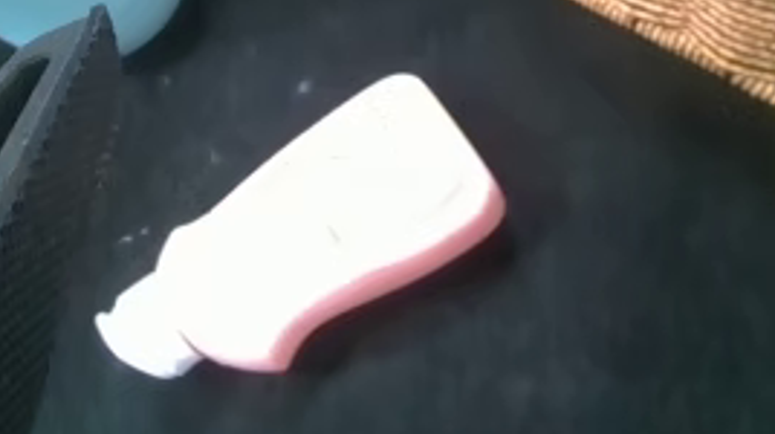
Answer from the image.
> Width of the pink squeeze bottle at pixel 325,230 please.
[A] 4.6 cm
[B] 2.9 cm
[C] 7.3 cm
A
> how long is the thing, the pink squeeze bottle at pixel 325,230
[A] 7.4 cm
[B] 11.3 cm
B
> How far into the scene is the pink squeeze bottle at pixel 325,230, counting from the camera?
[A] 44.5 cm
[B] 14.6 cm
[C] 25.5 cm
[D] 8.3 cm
C
